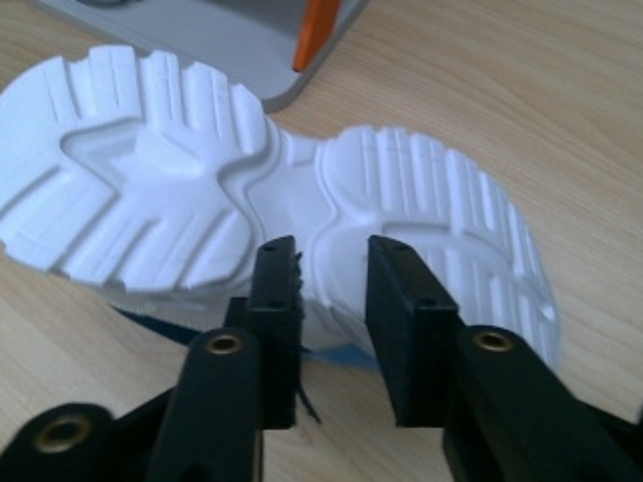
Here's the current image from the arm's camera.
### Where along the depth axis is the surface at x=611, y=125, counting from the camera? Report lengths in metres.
~0.259 metres.

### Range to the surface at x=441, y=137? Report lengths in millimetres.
~258 millimetres.

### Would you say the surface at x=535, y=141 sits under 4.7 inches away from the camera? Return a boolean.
False

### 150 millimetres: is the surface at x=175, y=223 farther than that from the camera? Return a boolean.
False

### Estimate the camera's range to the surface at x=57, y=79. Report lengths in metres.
~0.103 metres.

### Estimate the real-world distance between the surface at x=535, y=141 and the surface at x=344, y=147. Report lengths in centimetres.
~15.3 centimetres.

